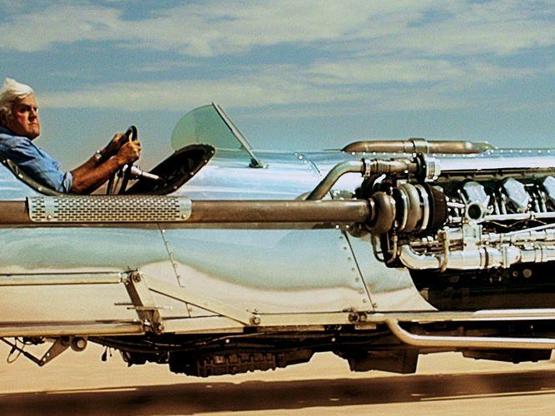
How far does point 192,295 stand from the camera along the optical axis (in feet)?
21.2

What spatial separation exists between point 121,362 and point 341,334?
3.69m

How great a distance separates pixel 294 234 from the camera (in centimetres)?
675

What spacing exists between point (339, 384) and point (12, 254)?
9.07 ft

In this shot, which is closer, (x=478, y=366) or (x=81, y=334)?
(x=81, y=334)

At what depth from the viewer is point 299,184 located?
23.2 ft

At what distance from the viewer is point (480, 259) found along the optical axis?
7231 millimetres

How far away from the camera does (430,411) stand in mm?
6739

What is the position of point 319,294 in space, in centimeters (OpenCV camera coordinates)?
(22, 45, 675)

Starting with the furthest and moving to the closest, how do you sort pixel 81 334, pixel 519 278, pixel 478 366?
pixel 478 366
pixel 519 278
pixel 81 334

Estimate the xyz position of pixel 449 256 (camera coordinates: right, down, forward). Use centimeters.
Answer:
(94, 27, 711)

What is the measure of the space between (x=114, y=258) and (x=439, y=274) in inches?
77.5

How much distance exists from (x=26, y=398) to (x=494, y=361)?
3472 millimetres

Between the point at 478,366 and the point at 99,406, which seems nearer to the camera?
the point at 99,406

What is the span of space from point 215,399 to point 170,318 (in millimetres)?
1238

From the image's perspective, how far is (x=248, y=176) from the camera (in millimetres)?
6974

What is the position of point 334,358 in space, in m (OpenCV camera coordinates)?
(0.48, 1.27, 11.09)

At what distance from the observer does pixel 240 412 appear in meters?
6.88

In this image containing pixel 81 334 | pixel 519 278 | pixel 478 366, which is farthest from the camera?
pixel 478 366

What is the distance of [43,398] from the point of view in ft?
25.8

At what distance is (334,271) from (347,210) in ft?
1.06

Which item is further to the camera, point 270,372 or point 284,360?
point 270,372

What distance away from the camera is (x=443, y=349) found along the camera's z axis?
6970 mm
